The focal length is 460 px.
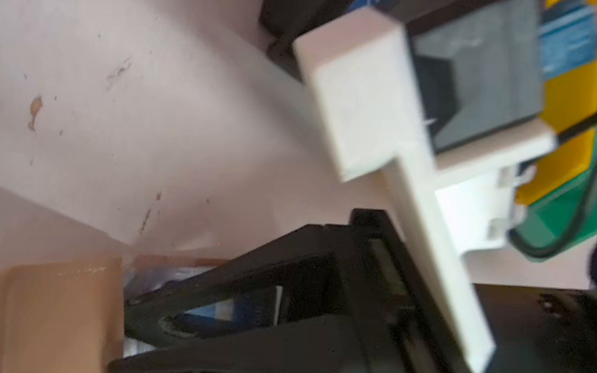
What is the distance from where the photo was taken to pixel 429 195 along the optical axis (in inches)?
4.52

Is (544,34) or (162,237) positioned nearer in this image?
(544,34)

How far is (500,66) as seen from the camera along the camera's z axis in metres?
0.108

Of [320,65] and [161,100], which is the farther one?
[161,100]

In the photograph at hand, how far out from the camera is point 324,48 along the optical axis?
4.29 inches

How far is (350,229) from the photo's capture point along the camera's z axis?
0.568ft

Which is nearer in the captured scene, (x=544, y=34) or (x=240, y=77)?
(x=544, y=34)

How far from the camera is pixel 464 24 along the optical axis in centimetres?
10.3

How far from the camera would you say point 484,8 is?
0.336ft

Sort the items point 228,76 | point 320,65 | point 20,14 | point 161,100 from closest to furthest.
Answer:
point 320,65
point 20,14
point 161,100
point 228,76

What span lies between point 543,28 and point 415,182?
0.041 metres

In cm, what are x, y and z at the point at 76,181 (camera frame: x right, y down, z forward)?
(-7.9, -0.2, 14.9)

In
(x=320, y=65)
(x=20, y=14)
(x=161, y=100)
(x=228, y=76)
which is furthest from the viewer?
(x=228, y=76)

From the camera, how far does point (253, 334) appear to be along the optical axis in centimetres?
13.4

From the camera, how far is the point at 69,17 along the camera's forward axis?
14.6 cm

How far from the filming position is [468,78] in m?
0.108

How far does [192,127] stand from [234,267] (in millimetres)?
61

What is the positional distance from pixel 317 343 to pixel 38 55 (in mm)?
122

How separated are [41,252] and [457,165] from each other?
12.7 cm

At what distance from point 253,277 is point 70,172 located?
0.240ft

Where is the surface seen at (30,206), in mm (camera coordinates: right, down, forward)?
(-89, 6, 137)

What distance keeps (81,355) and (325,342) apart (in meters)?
0.075

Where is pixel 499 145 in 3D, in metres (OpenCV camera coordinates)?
(0.043, -0.008, 0.114)
